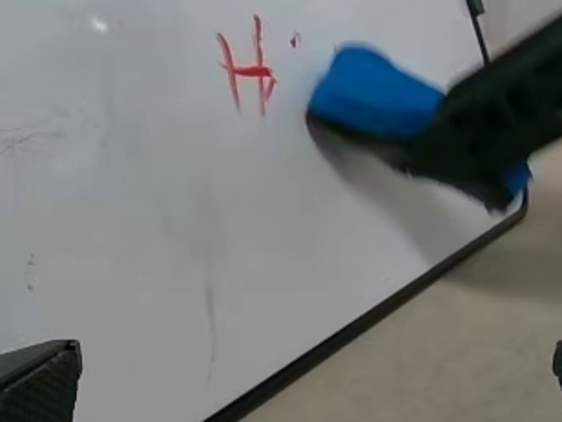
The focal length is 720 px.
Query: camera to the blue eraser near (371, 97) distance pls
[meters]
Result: Approximately 0.210 meters.
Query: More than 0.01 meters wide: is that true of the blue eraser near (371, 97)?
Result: Yep.
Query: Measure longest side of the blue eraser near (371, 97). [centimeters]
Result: Approximately 3.4 centimeters.
